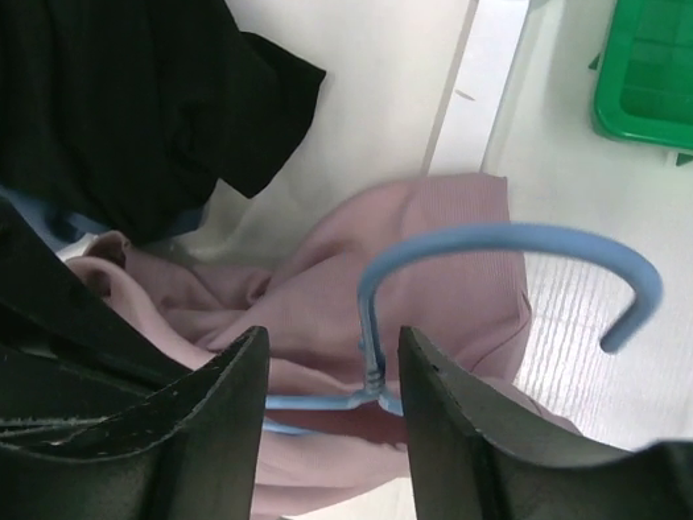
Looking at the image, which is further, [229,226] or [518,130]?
[229,226]

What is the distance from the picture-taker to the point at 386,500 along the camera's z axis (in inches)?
13.19

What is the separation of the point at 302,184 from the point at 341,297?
91mm

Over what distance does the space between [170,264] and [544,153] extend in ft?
0.80

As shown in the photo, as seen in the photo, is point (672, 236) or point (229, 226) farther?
point (229, 226)

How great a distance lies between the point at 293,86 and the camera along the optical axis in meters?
0.33

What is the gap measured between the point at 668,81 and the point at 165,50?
11.74 inches

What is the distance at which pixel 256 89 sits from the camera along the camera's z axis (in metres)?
0.30

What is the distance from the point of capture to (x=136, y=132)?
29.4cm

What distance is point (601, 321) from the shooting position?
1.020 ft

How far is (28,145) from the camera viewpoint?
0.32 m

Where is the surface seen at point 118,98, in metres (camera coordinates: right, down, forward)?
(-0.130, -0.092, 0.294)

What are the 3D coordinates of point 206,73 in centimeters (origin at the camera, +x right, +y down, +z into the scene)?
(-8.1, -10.8, 29.8)

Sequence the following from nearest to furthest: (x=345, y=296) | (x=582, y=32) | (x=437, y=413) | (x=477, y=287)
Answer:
(x=437, y=413)
(x=477, y=287)
(x=345, y=296)
(x=582, y=32)

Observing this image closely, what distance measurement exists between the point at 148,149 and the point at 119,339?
0.524ft

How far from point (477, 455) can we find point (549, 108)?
0.29 metres

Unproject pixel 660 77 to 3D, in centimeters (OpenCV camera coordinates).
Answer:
(18.5, -10.8, 30.3)

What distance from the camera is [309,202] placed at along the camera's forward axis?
1.119 feet

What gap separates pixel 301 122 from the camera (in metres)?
0.33

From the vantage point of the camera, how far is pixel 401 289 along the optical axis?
0.928 ft

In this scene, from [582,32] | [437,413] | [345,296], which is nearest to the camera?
[437,413]

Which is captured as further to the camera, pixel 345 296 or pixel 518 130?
pixel 518 130

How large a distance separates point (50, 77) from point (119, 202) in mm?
86
